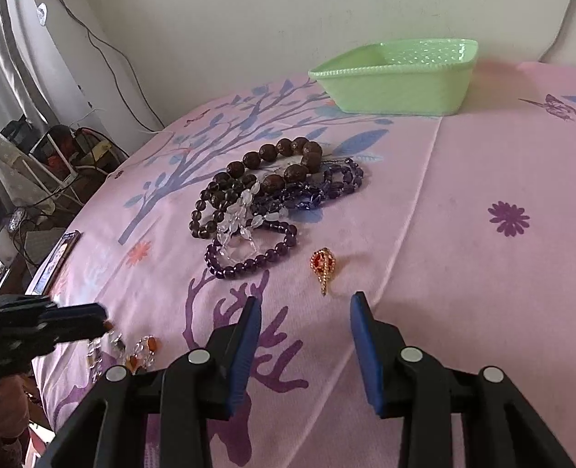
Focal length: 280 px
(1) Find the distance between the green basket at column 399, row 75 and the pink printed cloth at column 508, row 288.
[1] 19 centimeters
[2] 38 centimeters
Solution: 1
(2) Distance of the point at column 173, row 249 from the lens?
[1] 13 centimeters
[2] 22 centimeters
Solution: 2
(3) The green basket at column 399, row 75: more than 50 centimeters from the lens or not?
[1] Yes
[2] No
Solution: 2
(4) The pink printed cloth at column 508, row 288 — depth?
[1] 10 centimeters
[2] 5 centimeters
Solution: 1
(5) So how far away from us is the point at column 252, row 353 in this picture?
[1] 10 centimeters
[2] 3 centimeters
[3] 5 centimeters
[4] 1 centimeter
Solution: 1
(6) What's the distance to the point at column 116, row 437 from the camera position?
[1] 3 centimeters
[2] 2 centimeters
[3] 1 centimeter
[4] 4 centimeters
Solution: 4
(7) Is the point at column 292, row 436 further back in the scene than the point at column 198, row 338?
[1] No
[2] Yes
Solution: 1
